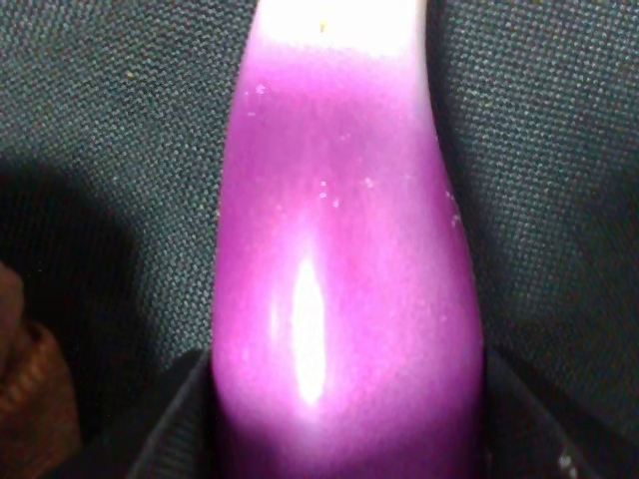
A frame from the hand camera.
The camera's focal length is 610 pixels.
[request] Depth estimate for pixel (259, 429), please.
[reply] Looks like 95 mm.
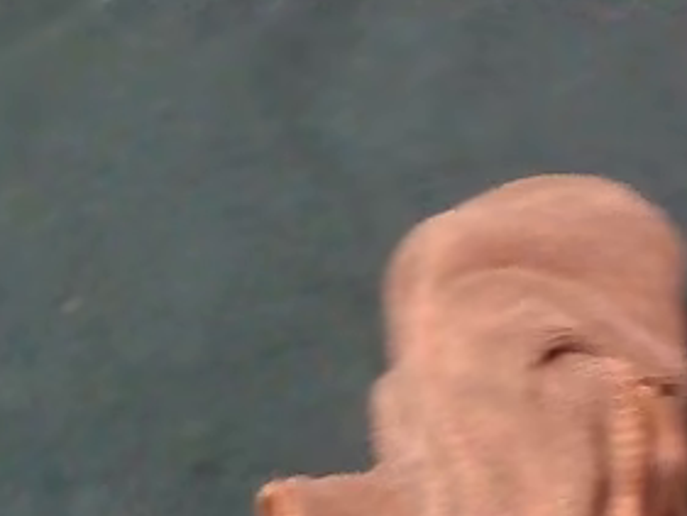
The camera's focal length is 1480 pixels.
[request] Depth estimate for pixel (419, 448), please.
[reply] Looks like 354 mm.
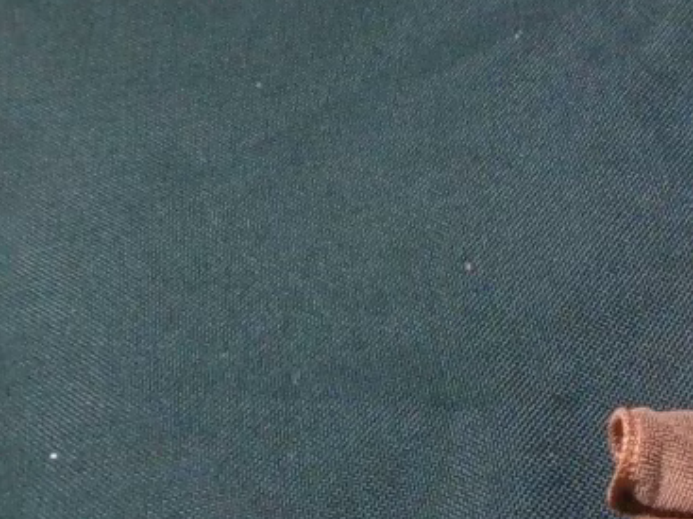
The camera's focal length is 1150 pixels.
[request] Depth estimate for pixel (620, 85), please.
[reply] Looks like 447 mm.
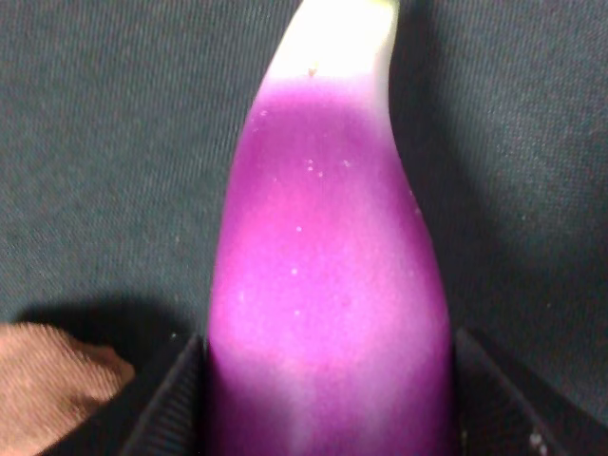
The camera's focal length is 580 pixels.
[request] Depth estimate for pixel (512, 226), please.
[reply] Looks like 225 mm.
